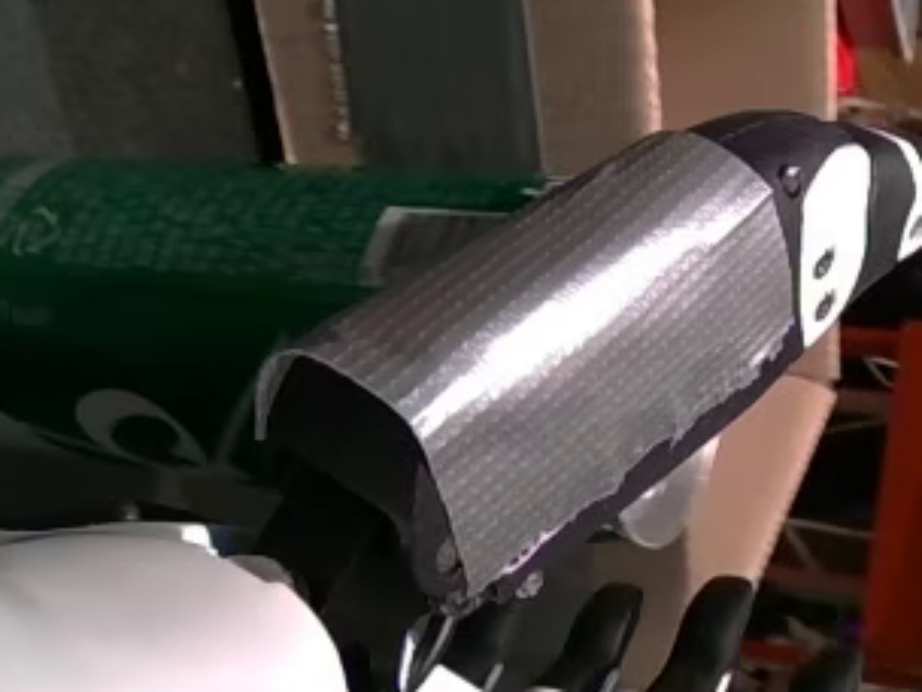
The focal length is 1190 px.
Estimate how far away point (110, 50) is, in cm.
23.6
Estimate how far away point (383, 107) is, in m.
0.267
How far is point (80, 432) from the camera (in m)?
0.193
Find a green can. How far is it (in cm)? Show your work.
Pixel: (80, 305)
Edge pixels: (201, 469), (216, 169)
Apparent span = sqrt((216 - 201)^2 + (469 - 169)^2) = 300 px
Real span ≈ 4.7 cm
Distance = focal length * real span / apparent span = 1190 * 4.7 / 300 = 18.6 cm
